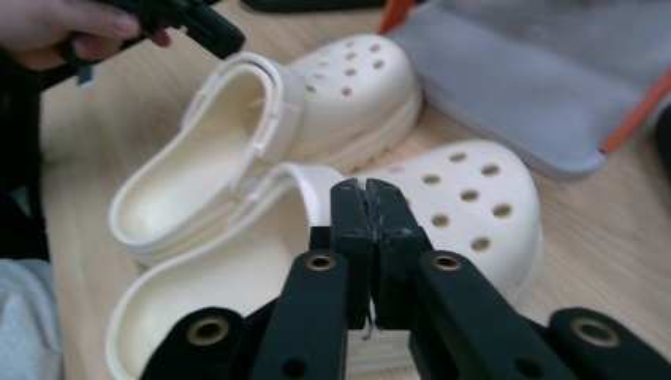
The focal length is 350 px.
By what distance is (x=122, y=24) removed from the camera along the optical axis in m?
0.223

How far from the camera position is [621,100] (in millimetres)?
261

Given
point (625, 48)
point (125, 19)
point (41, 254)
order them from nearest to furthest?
point (125, 19)
point (625, 48)
point (41, 254)

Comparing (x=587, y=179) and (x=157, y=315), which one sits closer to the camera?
(x=157, y=315)

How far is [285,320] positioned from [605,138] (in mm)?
281

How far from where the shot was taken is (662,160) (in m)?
0.227

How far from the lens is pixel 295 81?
21.6 centimetres

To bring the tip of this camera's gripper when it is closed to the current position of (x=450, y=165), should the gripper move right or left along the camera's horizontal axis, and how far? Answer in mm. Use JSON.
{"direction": "right", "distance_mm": 58}

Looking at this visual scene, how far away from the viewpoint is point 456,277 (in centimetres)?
6.6

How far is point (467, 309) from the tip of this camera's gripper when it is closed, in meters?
0.058

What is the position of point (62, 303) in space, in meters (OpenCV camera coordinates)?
(-0.210, 0.088, 0.264)

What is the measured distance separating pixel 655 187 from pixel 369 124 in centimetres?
19.7

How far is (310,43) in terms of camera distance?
400 millimetres

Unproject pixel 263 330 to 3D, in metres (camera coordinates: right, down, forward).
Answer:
(-0.013, 0.026, 0.062)

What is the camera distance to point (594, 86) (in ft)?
0.899

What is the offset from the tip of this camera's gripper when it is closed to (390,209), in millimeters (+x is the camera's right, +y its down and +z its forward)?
(5, -1, -25)

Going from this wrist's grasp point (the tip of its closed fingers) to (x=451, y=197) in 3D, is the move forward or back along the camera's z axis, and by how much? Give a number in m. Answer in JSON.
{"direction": "forward", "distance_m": 0.073}

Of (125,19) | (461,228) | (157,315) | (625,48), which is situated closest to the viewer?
(461,228)

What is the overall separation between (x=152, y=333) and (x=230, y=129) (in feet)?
0.523

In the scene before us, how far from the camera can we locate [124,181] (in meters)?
0.328

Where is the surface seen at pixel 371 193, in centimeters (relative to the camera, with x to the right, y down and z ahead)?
(1.1, 0.1, 10.0)

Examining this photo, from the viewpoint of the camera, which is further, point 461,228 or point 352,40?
point 352,40

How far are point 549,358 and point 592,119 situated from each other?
27.5 centimetres

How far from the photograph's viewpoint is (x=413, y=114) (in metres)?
0.285

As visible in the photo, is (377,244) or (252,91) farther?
(252,91)

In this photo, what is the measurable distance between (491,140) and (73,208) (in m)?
0.378

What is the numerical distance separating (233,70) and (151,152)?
6.53 inches
